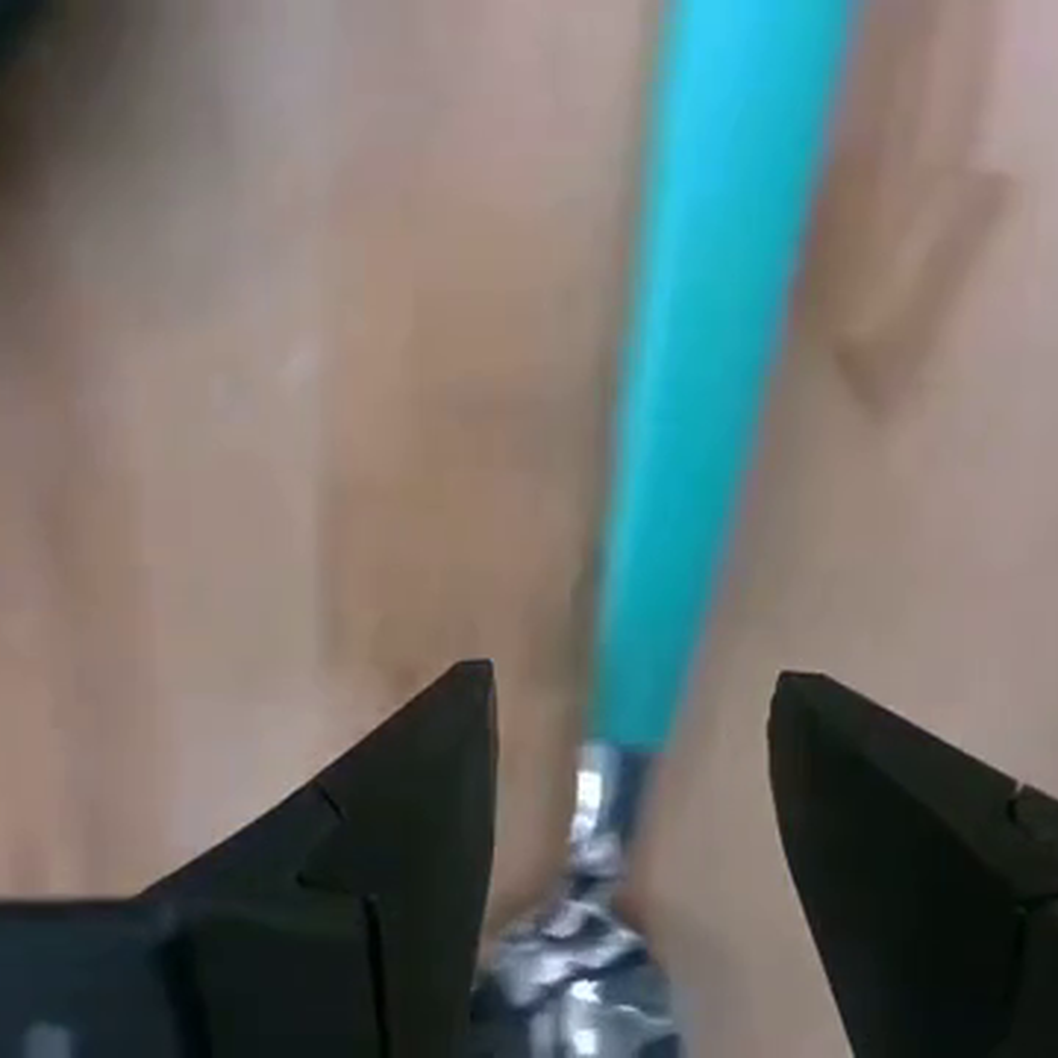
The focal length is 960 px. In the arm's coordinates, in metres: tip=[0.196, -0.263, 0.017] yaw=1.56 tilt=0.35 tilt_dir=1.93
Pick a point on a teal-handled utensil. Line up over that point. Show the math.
Teal-handled utensil: at (703, 351)
Spot straight below the gripper: (609, 676)
Error right in the image ≈ 0.010 m
Error up in the image ≈ 0.039 m
Image right, in the arm's axes = (cos(yaw), sin(yaw)) = (cos(1.56), sin(1.56)) = (0.011, 1.000)
Image up, in the arm's axes = (-sin(yaw), cos(yaw)) = (-1.000, 0.011)
Move = error right × image right + error up × image up = 0.010 × (0.011, 1.000) + 0.039 × (-1.000, 0.011) = (-0.039, 0.010) m
Target = tip + move = (0.196, -0.263) + (-0.039, 0.010) = (0.157, -0.253) m
Distance to move = √((-0.039)² + 0.010²) = 0.040 m
Lined up to begin with (within 0.02 m)? 0.040 ≥ 0.02, so no
